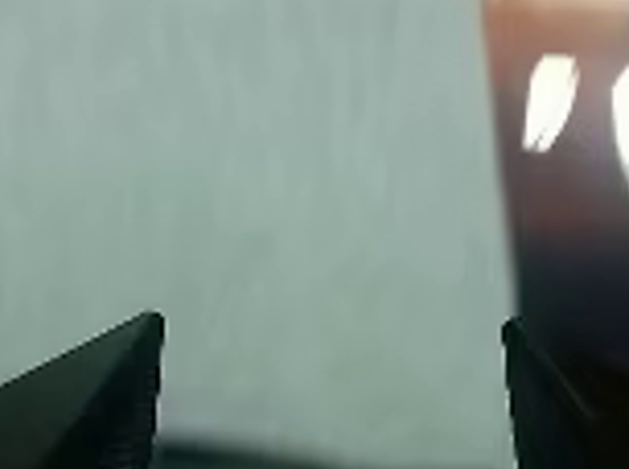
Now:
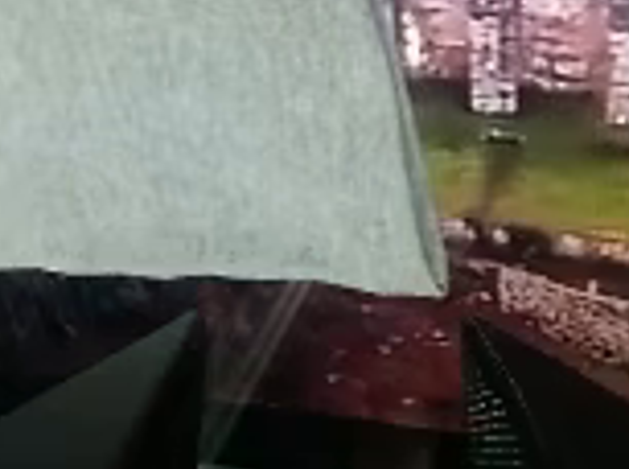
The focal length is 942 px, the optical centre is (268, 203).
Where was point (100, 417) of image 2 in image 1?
on the gripper
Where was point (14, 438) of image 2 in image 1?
on the gripper
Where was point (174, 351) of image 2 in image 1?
on the gripper
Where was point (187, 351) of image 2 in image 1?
on the gripper
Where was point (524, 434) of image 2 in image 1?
on the gripper
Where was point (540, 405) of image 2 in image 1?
on the gripper
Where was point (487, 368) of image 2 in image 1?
on the gripper
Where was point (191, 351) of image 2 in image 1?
on the gripper
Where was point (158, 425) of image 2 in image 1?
on the gripper
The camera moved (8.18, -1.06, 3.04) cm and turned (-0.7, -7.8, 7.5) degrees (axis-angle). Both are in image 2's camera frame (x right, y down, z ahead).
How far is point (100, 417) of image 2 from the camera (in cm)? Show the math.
In image 1: it moves with the camera, so can't triangulate
Estimated depth ≈ 12.1 cm
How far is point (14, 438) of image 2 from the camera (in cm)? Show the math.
In image 1: it moves with the camera, so can't triangulate
Estimated depth ≈ 11.4 cm
